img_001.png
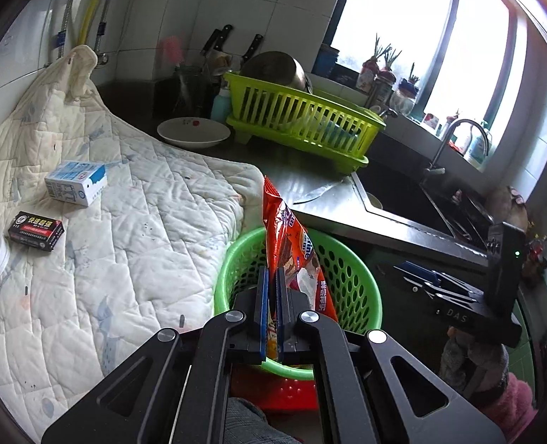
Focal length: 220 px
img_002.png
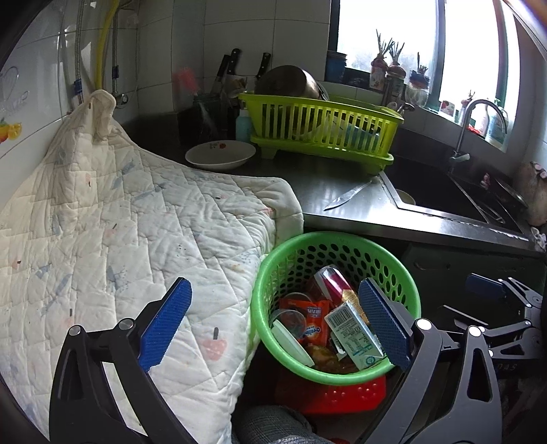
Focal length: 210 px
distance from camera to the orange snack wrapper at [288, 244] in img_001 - 14.8 centimeters.
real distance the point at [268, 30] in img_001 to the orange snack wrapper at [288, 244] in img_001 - 80.0 centimeters.
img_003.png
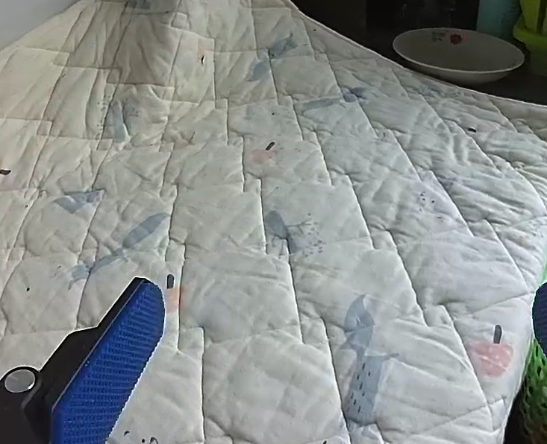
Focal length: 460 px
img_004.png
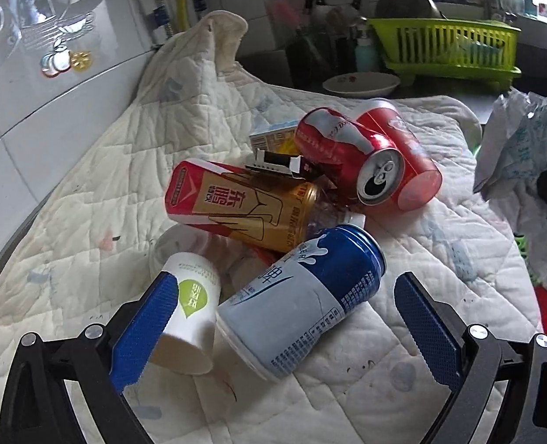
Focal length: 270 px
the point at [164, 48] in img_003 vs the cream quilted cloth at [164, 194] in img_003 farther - The point at [164, 48] in img_003.
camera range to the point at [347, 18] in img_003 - 73.8 centimeters.
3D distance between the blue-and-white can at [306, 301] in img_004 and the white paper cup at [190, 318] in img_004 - 7.8 centimeters.
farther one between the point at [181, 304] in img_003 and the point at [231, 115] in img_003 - The point at [231, 115] in img_003.
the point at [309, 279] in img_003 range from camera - 31.3 centimeters.
